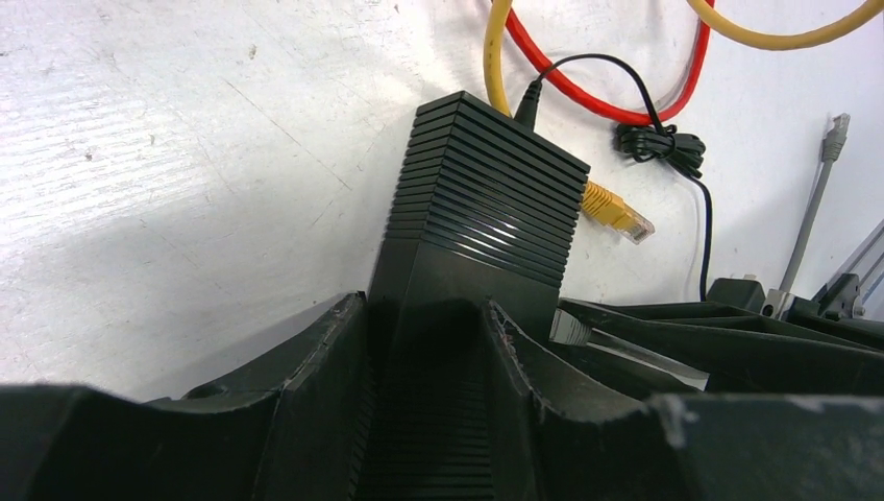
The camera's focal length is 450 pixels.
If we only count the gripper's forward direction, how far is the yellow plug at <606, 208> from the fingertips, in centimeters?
7.1 cm

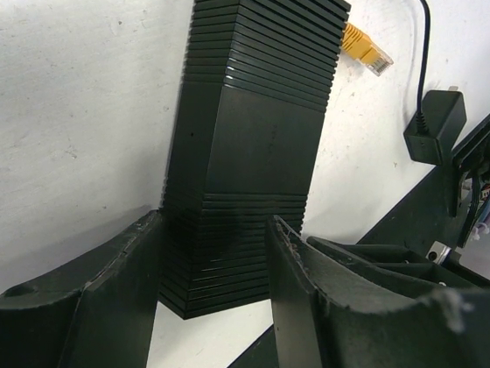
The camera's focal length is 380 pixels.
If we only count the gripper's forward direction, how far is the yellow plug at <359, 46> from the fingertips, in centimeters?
10.5 cm

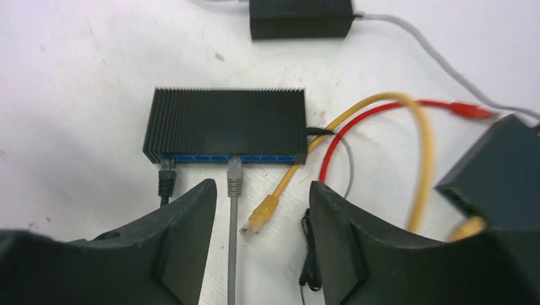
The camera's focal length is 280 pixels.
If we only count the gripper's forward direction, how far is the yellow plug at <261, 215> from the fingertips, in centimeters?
2.1 cm

